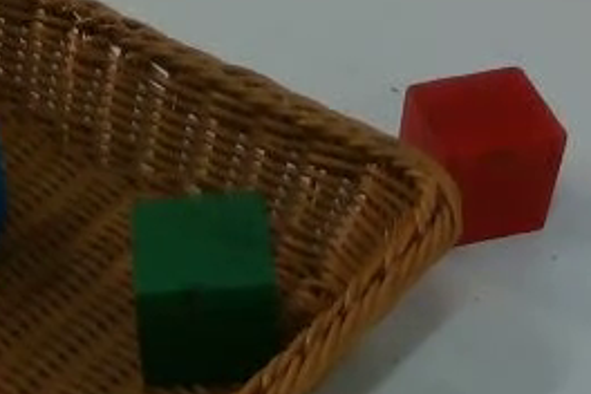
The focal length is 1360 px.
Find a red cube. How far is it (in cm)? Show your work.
Location: (486, 124)
Endpoints: (472, 75), (502, 236)
Size in pixels = sqrt((502 - 472)^2 + (236 - 75)^2) = 164 px
True size: about 6.6 cm
Distance from the camera = focal length * true size / size in pixels = 1360 * 6.6 / 164 = 54.7 cm
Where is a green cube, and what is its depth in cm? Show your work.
Location: (207, 294)
Endpoints: (197, 195), (214, 382)
Size in pixels = sqrt((214 - 197)^2 + (382 - 195)^2) = 188 px
True size: about 6.9 cm
Distance from the camera = focal length * true size / size in pixels = 1360 * 6.9 / 188 = 49.9 cm
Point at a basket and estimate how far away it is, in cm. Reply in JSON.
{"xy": [113, 113], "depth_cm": 58.3}
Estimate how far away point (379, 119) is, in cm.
62.6
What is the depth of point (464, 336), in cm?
53.4
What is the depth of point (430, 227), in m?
0.477
